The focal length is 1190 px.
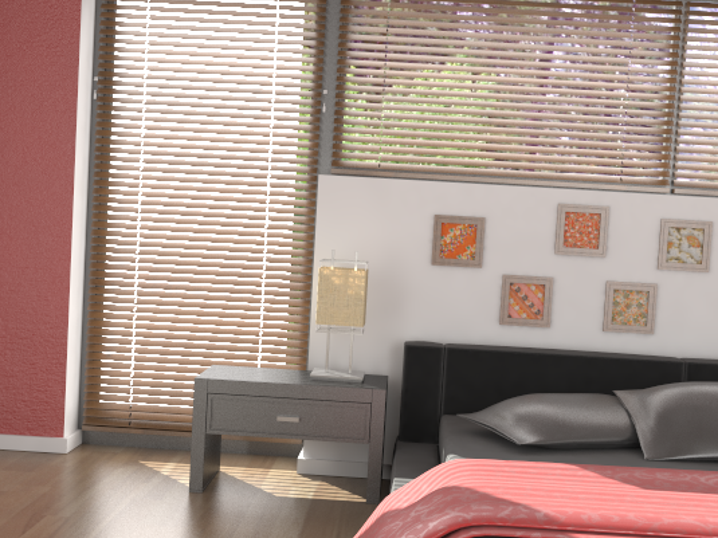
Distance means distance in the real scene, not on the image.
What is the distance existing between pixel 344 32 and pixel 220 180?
2.65 ft

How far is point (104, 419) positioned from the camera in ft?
16.7

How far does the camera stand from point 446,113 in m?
4.96

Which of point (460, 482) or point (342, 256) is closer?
point (460, 482)

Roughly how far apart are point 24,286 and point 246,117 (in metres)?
1.15

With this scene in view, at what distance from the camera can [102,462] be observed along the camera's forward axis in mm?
4782

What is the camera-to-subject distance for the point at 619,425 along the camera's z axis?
13.1 feet

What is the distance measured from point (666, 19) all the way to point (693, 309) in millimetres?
1215

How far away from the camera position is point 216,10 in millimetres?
5011

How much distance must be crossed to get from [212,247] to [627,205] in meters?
1.72

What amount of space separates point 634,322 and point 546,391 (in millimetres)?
477

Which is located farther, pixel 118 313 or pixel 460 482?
pixel 118 313

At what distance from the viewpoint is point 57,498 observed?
416 cm

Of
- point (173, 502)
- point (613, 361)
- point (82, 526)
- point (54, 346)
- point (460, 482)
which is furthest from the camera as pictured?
point (54, 346)

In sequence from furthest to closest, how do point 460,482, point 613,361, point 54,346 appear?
point 54,346 > point 613,361 > point 460,482

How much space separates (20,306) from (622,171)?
2.56 m

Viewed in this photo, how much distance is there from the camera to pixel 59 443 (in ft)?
16.1

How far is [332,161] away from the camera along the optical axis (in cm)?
501

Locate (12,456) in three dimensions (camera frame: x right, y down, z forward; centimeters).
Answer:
(-139, 76, 479)

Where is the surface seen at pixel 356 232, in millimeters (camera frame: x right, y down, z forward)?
(-10, -143, 4732)

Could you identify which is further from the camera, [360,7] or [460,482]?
[360,7]

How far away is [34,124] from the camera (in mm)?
4869

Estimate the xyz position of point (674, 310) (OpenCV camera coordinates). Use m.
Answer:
(1.25, 0.16, 4.69)
